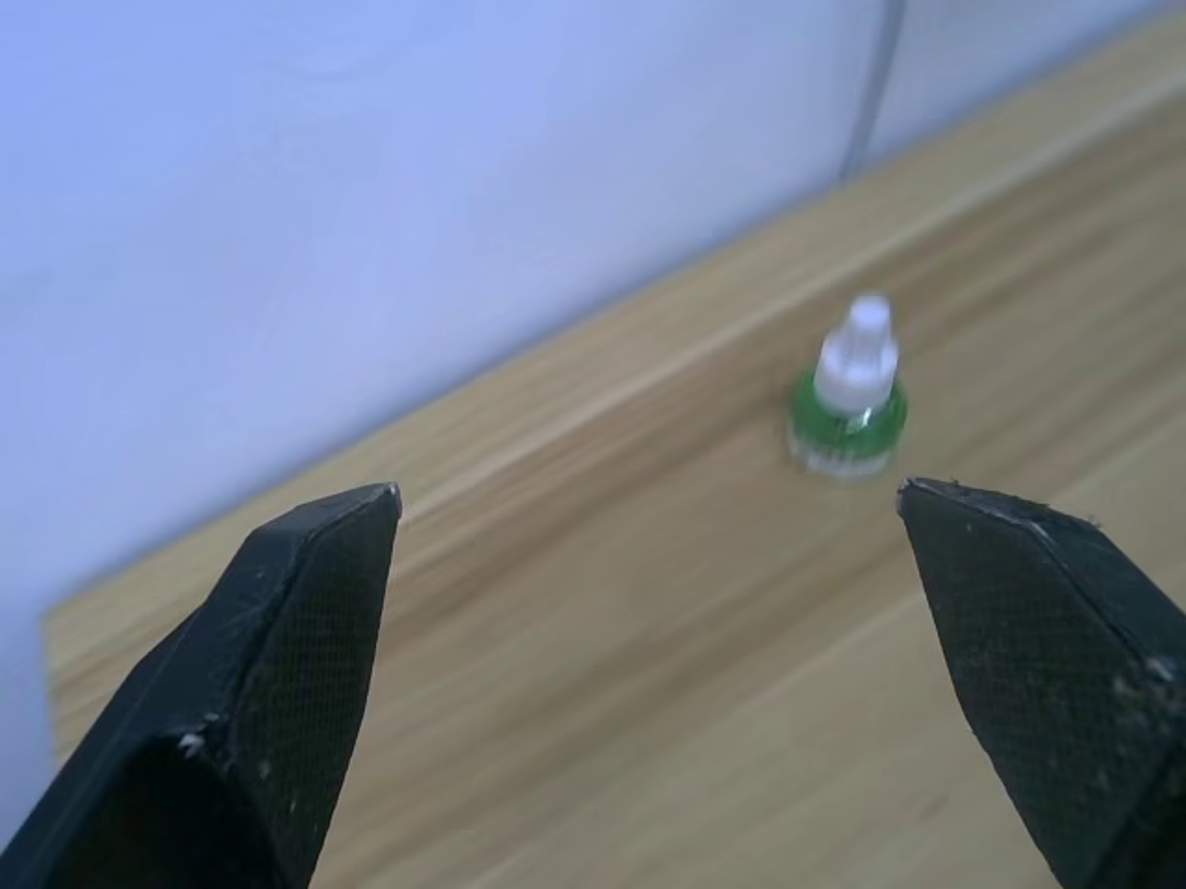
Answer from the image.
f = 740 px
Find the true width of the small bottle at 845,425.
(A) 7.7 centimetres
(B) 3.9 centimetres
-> (B)
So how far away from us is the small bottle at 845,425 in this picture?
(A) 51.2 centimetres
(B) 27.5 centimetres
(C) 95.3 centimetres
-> (B)
